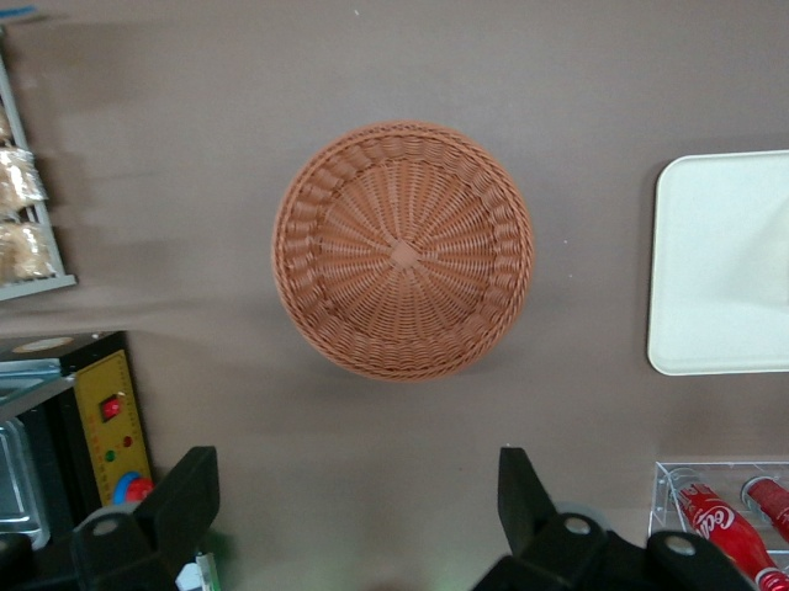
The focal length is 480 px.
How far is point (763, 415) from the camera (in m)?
0.607
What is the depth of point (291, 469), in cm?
66.0
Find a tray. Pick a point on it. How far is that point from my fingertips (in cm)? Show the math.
Where the fingertips would meet: pixel (362, 455), depth ≈ 16.3 cm
Tray: pixel (721, 264), depth ≈ 56.9 cm
Ahead = object depth - fingertip depth = 56.9 - 16.3 = 40.6 cm
Right of the fingertips ≈ 40.0 cm
Down from the fingertips ≈ -9.8 cm
Total distance = sqrt(ahead^2 + right^2 + down^2) = sqrt(40.6^2 + 40.0^2 + (-9.8)^2) = 57.8 cm
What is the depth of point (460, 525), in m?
0.664
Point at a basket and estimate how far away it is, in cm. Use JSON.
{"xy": [403, 250], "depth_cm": 57.1}
